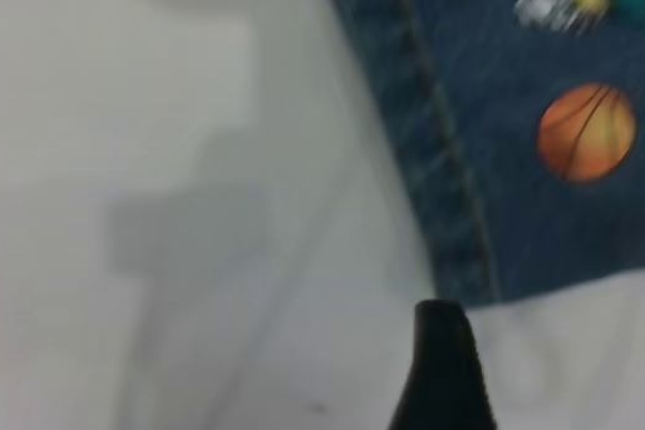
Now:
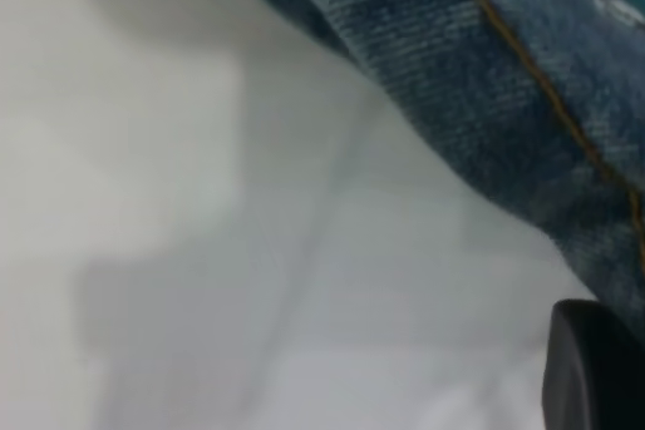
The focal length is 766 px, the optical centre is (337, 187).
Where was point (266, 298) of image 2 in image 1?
[358, 191]
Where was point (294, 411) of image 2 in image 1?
[372, 293]
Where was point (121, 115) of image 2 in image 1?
[253, 17]
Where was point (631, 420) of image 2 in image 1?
on the gripper
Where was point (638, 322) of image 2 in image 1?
on the gripper
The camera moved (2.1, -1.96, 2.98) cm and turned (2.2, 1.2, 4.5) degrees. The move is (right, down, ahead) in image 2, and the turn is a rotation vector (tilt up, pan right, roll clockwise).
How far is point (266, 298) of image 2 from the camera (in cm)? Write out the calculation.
Match in image 1: (358, 191)
Lens distortion: small
Corrected for the turn = (358, 191) rotated by (-2.2, -1.2, -4.5) degrees = (343, 219)
Shift in y = 219 − 298 = -79 px
Pixels from centre = 219 − 187 = 32 px
Depth = (focal length × move down − pixels from centre × move ahead) / shift = (766 × (-1.96) − 32 × 2.98) / (-79) = (-1501.36 − 95.36) / (-79) = -1596.72 / (-79) = 20.2 cm
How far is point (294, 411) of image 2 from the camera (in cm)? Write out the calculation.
Match in image 1: (372, 293)
Lens distortion: small
Corrected for the turn = (372, 293) rotated by (-2.2, -1.2, -4.5) degrees = (366, 321)
Shift in y = 321 − 411 = -90 px
Pixels from centre = 321 − 187 = 134 px
Depth = (focal length × move down − pixels from centre × move ahead) / shift = (766 × (-1.96) − 134 × 2.98) / (-90) = (-1501.36 − 399.32) / (-90) = -1900.68 / (-90) = 21.1 cm
